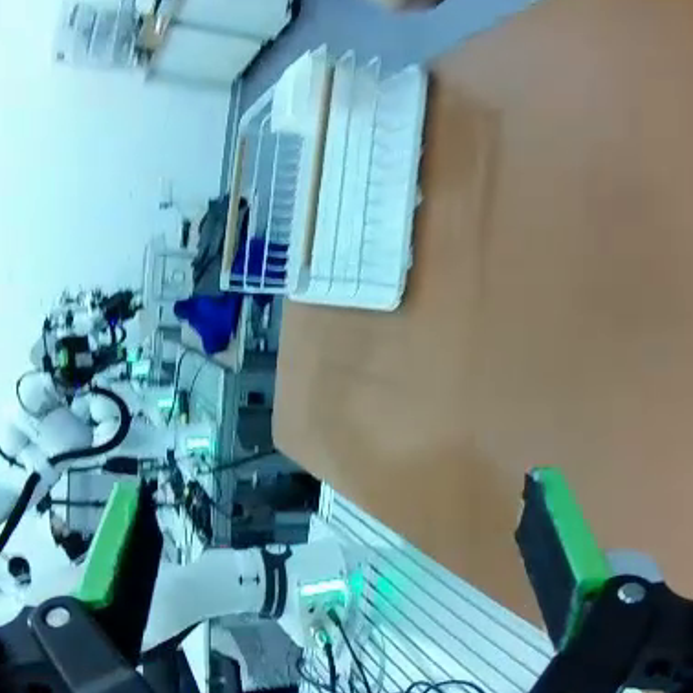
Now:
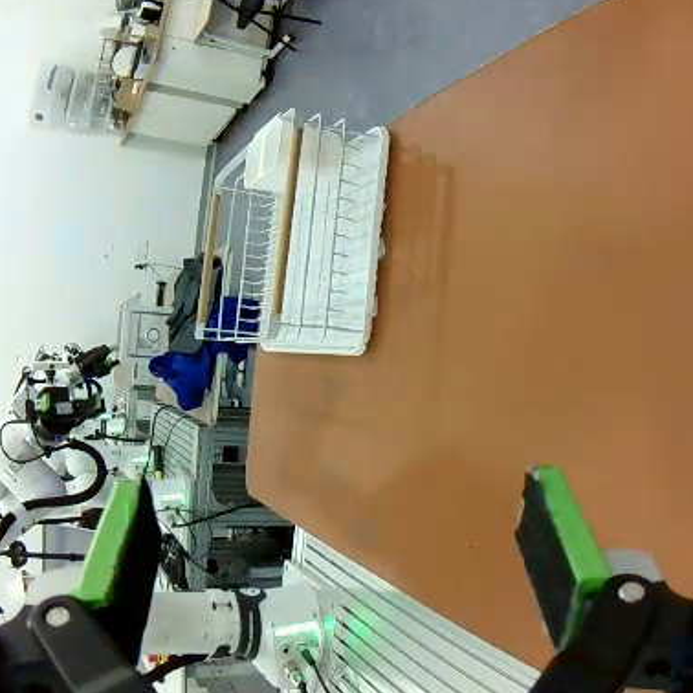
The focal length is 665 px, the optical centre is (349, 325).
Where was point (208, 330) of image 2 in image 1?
[233, 278]
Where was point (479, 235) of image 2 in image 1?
[524, 187]
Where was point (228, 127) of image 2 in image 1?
[253, 62]
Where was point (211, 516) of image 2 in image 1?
[237, 462]
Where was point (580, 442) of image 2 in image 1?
[632, 421]
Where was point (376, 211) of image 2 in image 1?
[412, 158]
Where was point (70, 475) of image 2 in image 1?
[94, 421]
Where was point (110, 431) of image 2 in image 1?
[136, 373]
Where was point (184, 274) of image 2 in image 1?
[209, 215]
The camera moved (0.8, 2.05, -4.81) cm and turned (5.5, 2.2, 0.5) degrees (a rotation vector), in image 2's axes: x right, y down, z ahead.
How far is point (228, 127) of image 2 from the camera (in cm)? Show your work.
Match in image 1: (253, 62)
Lens distortion: too large to triangulate
Depth by eye ≈ 559.2 cm
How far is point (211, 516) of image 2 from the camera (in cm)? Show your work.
Match in image 1: (237, 462)
Lens distortion: too large to triangulate
Depth by eye ≈ 209.1 cm
